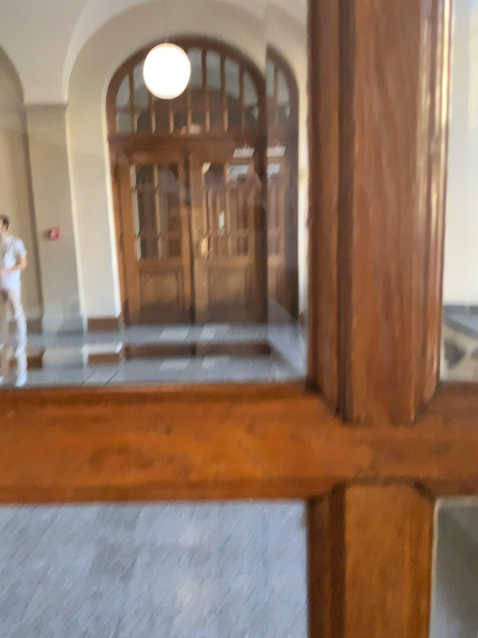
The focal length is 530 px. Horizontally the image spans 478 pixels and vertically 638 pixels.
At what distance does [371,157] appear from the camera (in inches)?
9.5

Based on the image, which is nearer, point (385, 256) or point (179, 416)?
point (385, 256)

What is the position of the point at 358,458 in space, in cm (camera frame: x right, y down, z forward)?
(6, 7, 26)

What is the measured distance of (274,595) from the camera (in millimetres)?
2170

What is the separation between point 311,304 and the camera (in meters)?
0.26

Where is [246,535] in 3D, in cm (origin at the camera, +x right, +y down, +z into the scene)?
(4, 103, 243)

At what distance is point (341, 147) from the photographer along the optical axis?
246mm

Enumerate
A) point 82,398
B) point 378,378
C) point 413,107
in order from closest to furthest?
1. point 413,107
2. point 378,378
3. point 82,398

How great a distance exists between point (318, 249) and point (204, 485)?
0.43 feet

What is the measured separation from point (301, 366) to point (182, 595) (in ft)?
7.32

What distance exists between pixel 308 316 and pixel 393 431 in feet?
0.24

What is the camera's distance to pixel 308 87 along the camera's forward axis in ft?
0.80

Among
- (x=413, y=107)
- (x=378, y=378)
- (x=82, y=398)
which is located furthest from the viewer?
(x=82, y=398)

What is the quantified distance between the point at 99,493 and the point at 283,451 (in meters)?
0.10

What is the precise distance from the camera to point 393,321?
0.25 m

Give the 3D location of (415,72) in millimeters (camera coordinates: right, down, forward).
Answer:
(79, -107, 235)

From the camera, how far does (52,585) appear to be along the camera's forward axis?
91.4 inches

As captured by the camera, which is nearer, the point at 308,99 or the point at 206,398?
the point at 308,99

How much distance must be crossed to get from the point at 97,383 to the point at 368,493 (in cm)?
15

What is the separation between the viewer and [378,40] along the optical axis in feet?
0.77

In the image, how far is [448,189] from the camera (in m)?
0.25

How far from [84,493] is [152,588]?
2.28 meters
